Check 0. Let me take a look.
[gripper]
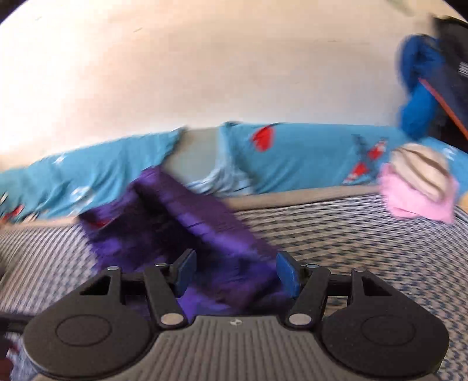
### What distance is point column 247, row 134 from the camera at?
About 18.9 inches.

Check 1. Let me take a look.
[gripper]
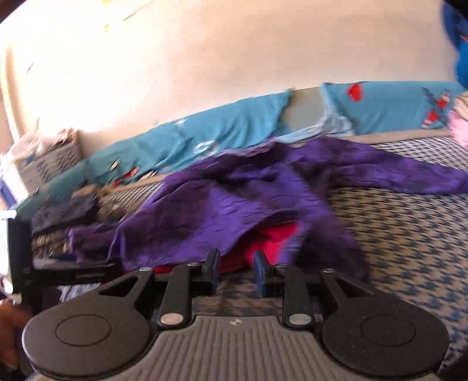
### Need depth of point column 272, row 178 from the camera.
16.1 inches, roughly.

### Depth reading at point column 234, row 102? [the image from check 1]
Around 24.2 inches.

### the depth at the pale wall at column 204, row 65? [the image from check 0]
Approximately 18.3 inches.

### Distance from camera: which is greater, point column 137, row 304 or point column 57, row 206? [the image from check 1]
point column 57, row 206

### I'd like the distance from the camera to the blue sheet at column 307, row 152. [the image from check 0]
It's 19.6 inches away.

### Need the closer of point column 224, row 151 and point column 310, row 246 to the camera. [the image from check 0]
The nearer one is point column 310, row 246.

